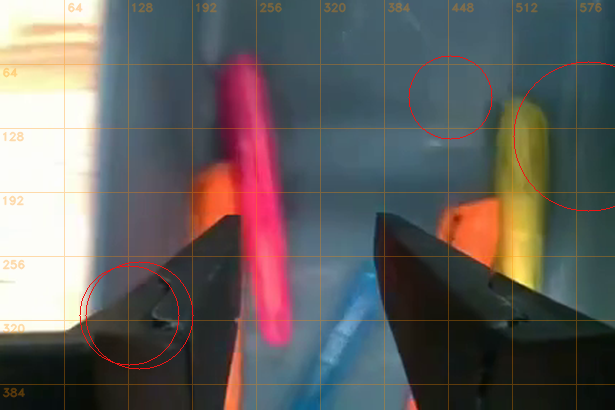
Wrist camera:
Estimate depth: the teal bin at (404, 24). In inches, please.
5.5 inches
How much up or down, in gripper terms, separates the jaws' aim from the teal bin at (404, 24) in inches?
1.7 inches up
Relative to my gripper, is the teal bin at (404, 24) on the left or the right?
right
